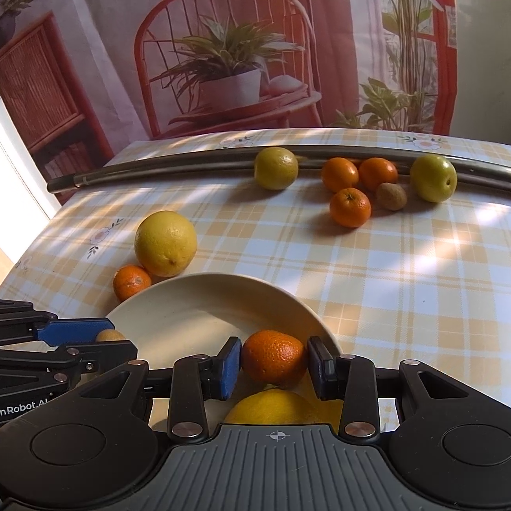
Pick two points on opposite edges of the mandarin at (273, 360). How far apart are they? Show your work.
True size: about 2.5 cm
Edges: (268, 384), (280, 332)
Apparent size = sqrt((280 - 268)^2 + (384 - 332)^2) = 53 px
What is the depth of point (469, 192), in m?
0.26
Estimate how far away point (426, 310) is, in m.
0.19
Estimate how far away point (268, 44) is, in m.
0.51
